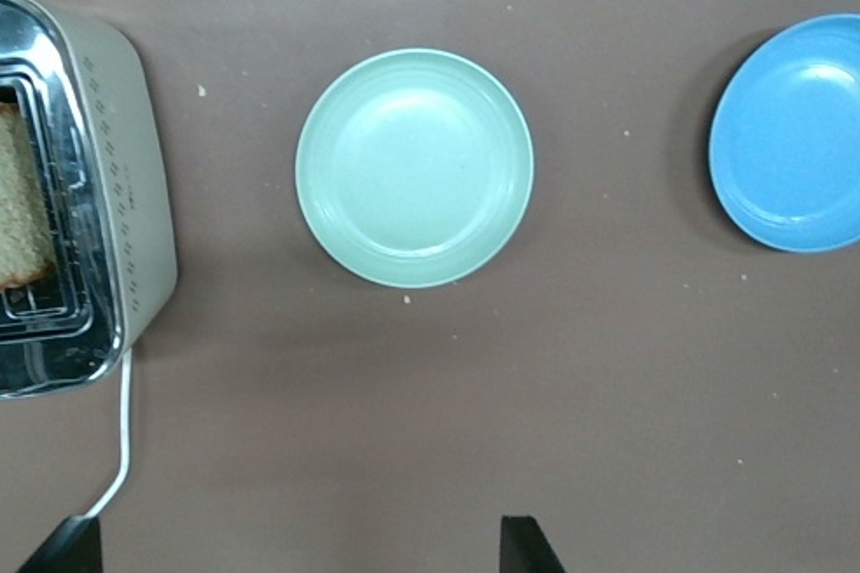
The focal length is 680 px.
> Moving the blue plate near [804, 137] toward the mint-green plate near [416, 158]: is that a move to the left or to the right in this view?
left
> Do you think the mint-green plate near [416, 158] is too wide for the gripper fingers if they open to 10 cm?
yes
